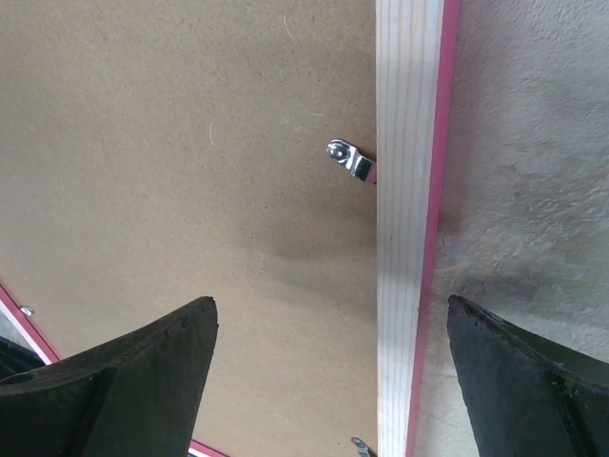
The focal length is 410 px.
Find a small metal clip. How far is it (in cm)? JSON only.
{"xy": [346, 154], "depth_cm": 12.2}
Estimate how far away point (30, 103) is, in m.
0.17
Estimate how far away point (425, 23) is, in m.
0.09
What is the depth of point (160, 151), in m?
0.16
